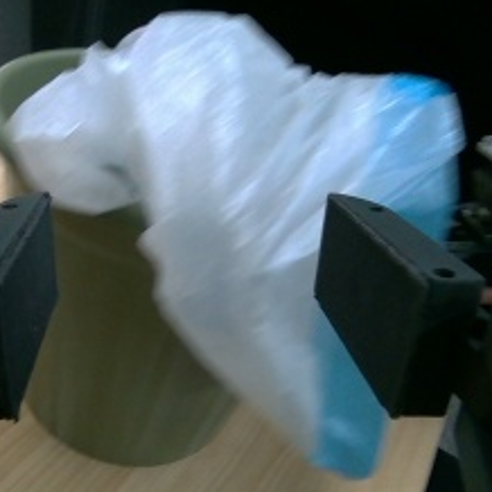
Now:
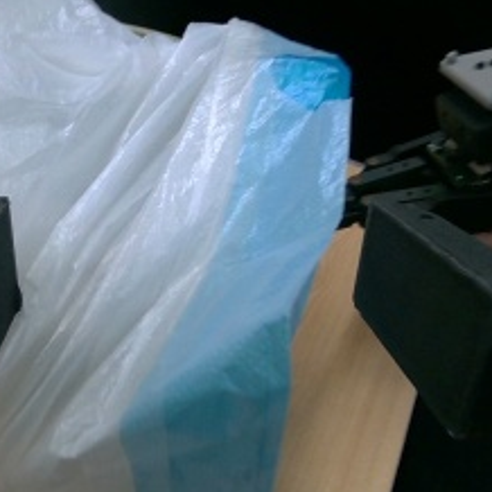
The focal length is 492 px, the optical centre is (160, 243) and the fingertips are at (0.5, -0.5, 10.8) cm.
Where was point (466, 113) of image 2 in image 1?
out of view
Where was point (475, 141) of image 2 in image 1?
out of view
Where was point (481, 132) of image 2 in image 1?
out of view
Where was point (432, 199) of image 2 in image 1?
[465, 251]
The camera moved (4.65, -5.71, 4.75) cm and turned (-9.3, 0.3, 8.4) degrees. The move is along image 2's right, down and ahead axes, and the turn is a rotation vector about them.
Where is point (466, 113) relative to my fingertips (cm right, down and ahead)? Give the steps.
Match in image 1: out of view, so can't triangulate
Estimated depth ≈ 26.2 cm
Right of the camera ≈ 16.5 cm
Down from the camera ≈ -7.0 cm
From the fingertips = (right, down, depth) - fingertips = (16.5, -7.0, 26.2) - (0.5, -0.5, 10.8) = (16.0, -6.5, 15.4) cm
Would closing now pinch that exact spot? no
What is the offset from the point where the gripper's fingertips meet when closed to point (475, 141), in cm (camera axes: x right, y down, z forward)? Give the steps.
Match in image 1: out of view, so can't triangulate
Estimated depth ≈ 26.0 cm
Right of the camera ≈ 16.8 cm
Down from the camera ≈ -5.5 cm
From the fingertips = (right, down, depth) - fingertips = (16.8, -5.5, 26.0) - (0.5, -0.5, 10.8) = (16.3, -5.0, 15.2) cm
Would closing now pinch that exact spot? no
